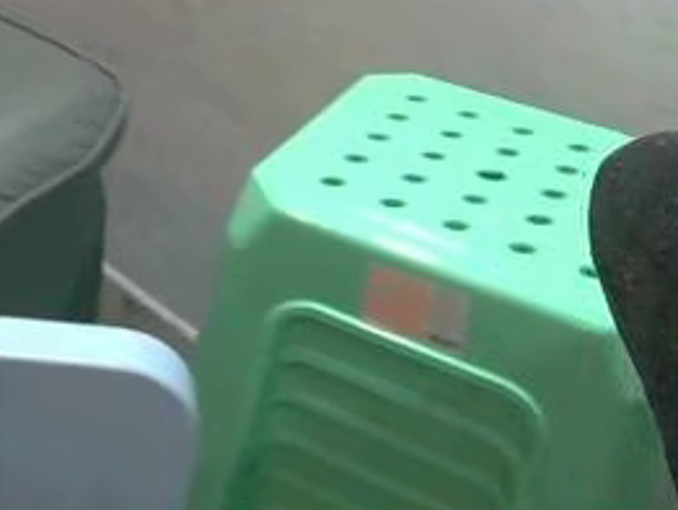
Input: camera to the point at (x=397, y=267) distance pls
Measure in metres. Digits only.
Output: 0.607
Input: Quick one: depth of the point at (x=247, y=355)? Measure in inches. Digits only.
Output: 26.4
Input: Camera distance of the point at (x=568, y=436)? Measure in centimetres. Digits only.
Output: 60.7
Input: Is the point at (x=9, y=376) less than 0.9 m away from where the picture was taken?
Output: Yes
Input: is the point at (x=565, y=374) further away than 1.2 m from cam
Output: No
